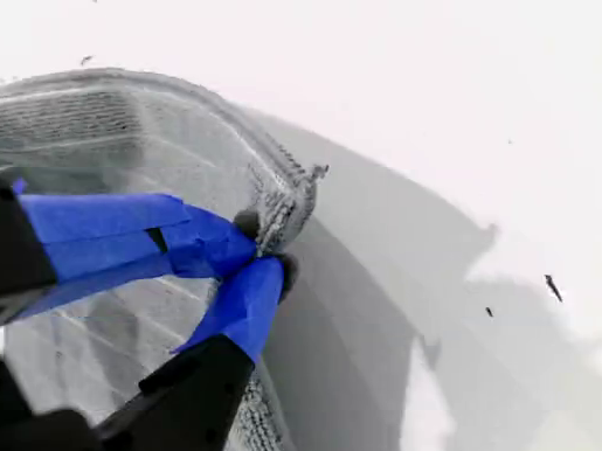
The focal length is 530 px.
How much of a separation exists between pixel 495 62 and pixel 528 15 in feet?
0.05

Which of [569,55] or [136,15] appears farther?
[136,15]

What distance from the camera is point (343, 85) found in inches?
7.38

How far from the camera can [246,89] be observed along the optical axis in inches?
8.07

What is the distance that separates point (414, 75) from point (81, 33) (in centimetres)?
15.8

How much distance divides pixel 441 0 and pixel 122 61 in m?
0.14

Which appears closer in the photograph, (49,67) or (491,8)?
(491,8)

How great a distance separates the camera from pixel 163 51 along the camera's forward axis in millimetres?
222

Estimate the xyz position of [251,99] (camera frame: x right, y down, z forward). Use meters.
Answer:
(-0.019, -0.049, 0.204)

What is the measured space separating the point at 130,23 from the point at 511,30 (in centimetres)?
15.8

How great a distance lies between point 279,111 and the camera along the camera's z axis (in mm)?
199

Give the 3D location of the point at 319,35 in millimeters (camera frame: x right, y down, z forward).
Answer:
(7, -69, 191)

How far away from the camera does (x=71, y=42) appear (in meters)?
0.24

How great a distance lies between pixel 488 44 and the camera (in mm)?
165

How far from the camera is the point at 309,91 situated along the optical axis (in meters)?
0.19

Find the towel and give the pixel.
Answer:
(91, 123)

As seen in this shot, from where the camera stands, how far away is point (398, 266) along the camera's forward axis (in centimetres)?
18.2
